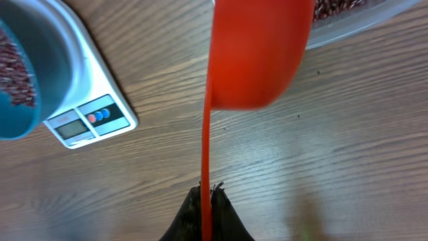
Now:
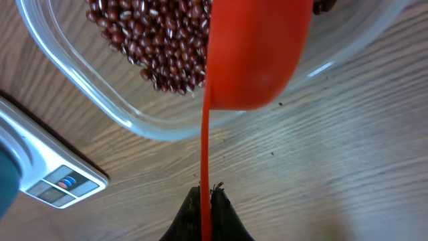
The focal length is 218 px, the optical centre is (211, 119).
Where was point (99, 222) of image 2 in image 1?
[100, 174]
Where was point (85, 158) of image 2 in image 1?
[126, 96]
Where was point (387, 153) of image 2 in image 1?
[384, 129]
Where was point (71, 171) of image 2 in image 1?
[112, 102]
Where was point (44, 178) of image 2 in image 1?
[78, 107]
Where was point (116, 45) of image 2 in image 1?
out of view
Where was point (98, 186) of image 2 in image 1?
[128, 125]
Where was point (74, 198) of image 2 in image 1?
[94, 137]
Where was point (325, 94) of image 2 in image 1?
[352, 70]
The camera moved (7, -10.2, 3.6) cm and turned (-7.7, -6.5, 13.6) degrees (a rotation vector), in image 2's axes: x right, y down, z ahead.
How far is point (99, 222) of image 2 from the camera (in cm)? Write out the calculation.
In image 1: (100, 174)
Lens distortion: small
Corrected for the turn = (100, 174) rotated by (7.7, 6.5, -13.6) degrees = (143, 162)
Shift in y = 162 - 222 = -60 px
Pixels from centre = 162 - 119 = 43 px
Depth = (focal length * move down - pixels from centre * move ahead) / shift = (218 * (-10.2) - 43 * 3.6) / (-60) = (-2223.6 - 154.8) / (-60) = -2378.4 / (-60) = 39.6 cm
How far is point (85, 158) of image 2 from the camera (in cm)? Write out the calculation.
In image 1: (126, 96)
Lens distortion: small
Corrected for the turn = (126, 96) rotated by (7.7, 6.5, -13.6) degrees = (146, 85)
Shift in y = 85 - 158 = -73 px
Pixels from centre = 85 - 119 = -34 px
Depth = (focal length * move down - pixels from centre * move ahead) / shift = (218 * (-10.2) - (-34) * 3.6) / (-73) = (-2223.6 - (-122.4)) / (-73) = -2101.2 / (-73) = 28.8 cm
